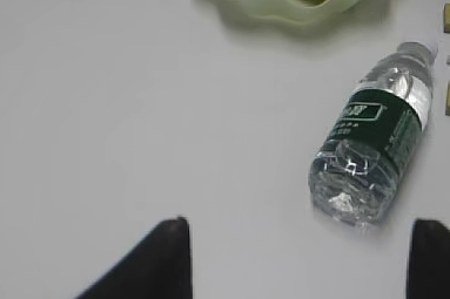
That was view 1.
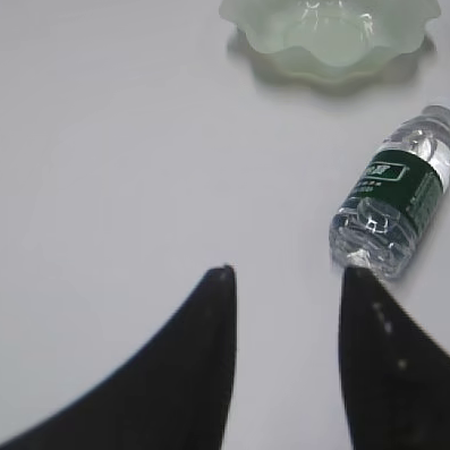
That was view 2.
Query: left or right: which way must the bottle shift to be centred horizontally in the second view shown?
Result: left
